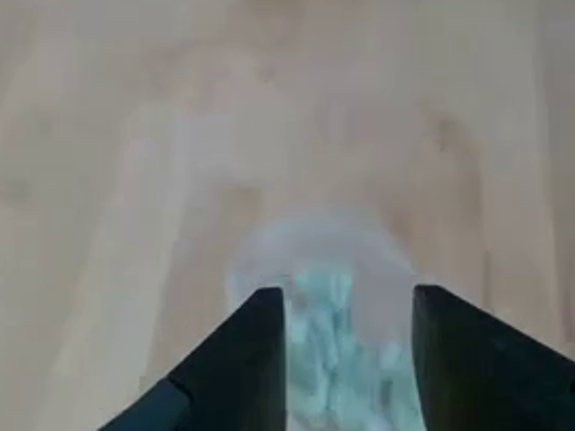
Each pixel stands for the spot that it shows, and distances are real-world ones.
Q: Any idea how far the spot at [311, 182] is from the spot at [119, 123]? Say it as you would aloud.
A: thirteen centimetres
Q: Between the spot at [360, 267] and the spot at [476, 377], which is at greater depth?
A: the spot at [360, 267]
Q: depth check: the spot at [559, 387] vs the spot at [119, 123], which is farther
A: the spot at [119, 123]
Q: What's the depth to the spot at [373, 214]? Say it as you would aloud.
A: forty-three centimetres
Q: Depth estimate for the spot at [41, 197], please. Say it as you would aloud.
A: forty-one centimetres
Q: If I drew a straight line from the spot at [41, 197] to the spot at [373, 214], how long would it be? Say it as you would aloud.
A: twenty centimetres
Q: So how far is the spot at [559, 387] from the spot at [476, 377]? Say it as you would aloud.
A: one centimetre
